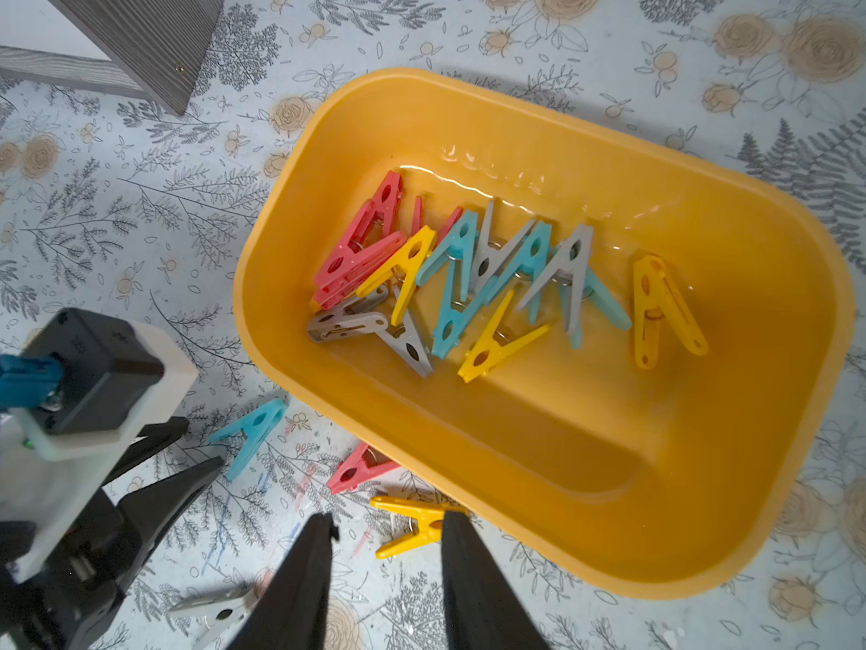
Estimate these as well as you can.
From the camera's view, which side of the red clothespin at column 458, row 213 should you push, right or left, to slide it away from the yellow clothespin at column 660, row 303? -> Right.
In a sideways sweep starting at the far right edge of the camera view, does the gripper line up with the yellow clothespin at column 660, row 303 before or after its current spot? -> Before.
